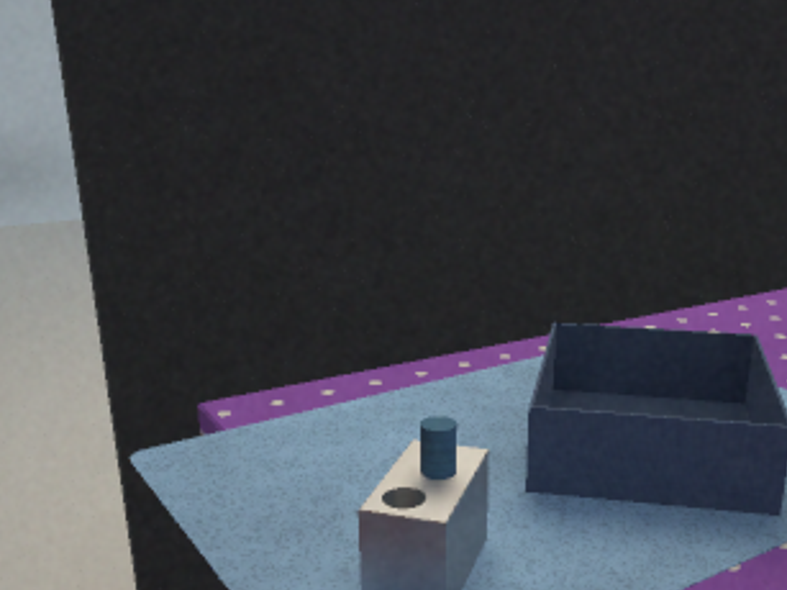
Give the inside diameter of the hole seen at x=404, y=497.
0.8 inches
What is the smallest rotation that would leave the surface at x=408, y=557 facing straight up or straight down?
90°
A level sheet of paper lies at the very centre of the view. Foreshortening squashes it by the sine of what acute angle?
16°
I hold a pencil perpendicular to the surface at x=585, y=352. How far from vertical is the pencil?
90°
